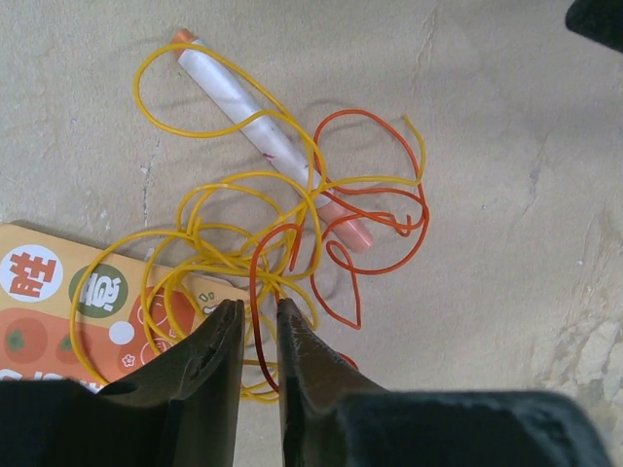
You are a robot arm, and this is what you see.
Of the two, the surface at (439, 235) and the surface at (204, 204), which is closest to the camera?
the surface at (204, 204)
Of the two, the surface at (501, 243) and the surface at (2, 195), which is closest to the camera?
the surface at (2, 195)
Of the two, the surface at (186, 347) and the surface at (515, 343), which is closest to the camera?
the surface at (186, 347)
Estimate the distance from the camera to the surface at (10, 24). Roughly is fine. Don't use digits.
fifteen centimetres
